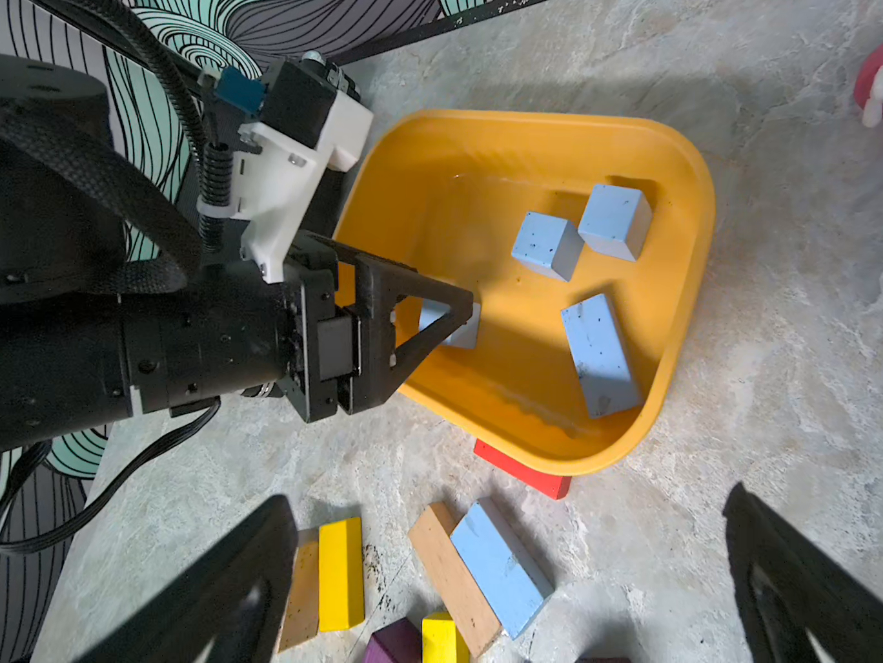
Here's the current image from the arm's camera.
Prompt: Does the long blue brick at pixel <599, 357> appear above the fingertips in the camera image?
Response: yes

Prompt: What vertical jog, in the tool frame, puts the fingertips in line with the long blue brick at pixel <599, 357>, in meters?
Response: down by 0.06

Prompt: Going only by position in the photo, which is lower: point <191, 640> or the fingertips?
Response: point <191, 640>

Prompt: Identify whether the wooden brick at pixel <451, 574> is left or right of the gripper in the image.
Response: left

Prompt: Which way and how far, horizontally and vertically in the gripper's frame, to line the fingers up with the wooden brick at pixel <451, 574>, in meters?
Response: left by 0.03 and down by 0.17

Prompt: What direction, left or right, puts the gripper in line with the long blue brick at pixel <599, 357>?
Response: right

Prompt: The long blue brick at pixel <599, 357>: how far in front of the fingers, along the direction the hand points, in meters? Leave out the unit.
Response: 0.13

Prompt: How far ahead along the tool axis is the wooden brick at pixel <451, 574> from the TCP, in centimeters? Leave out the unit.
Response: 9

